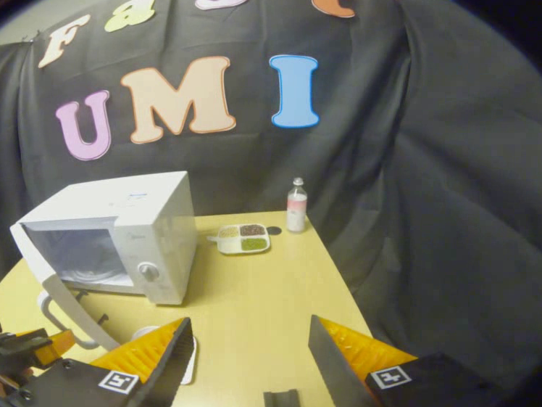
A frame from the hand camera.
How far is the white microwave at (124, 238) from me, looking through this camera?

roughly 37.0 cm

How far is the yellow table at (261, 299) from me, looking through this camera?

roughly 49.6 cm

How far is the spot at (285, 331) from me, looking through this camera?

roughly 40.7 cm

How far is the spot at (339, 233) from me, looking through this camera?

roughly 98.3 cm

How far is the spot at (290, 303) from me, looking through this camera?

roughly 48.0 cm

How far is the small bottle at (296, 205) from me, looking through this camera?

roughly 71.8 cm

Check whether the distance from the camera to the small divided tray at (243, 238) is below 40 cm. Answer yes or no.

no

